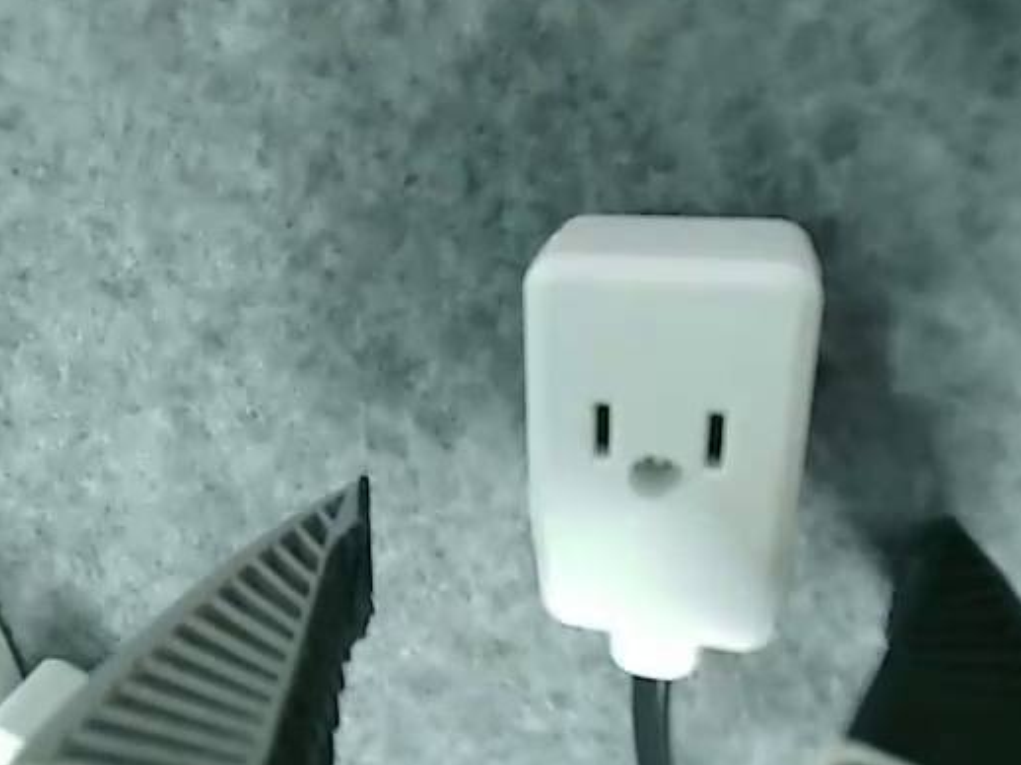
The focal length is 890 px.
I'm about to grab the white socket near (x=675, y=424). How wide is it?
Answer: Approximately 30 mm.
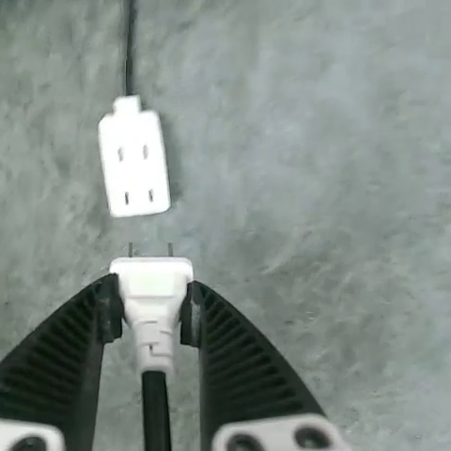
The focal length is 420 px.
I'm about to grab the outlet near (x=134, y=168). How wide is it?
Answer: Approximately 31 mm.
